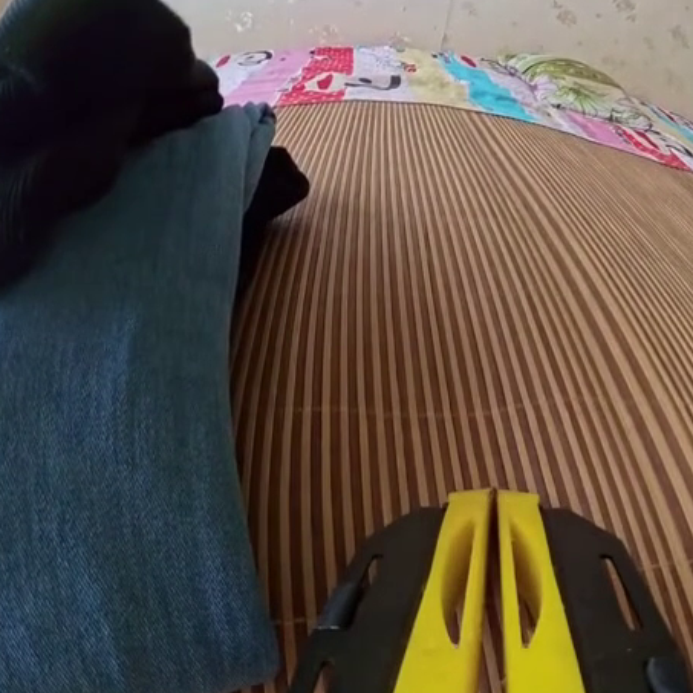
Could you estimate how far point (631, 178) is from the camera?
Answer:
Roughly 52.7 centimetres
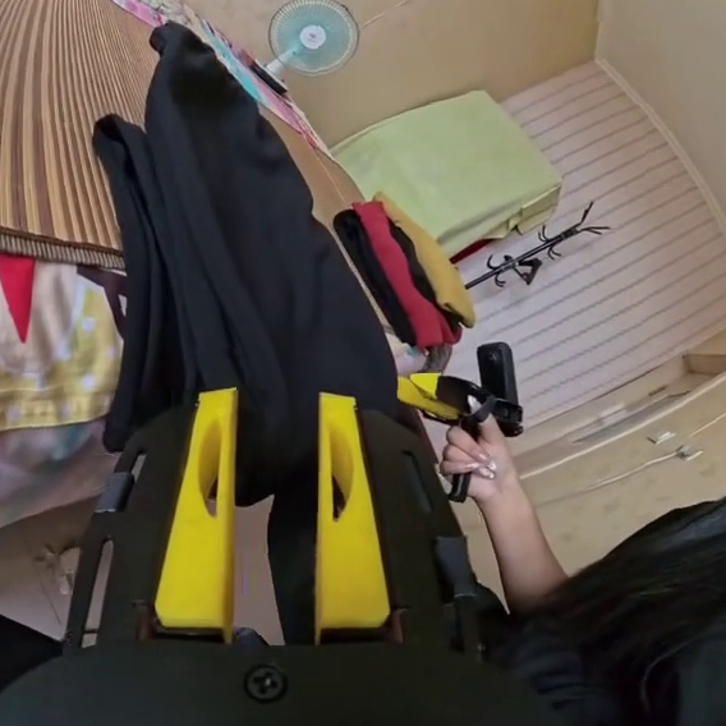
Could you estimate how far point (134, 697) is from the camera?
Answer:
Roughly 3.1 centimetres
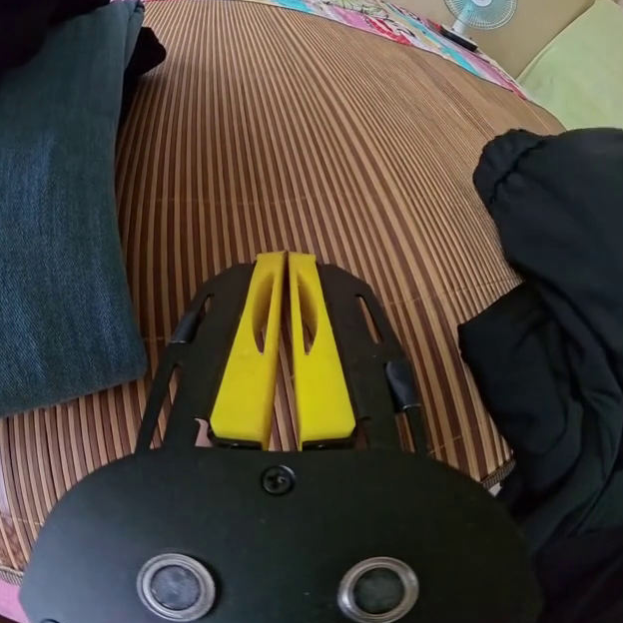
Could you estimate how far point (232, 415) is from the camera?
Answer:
Roughly 6.9 centimetres
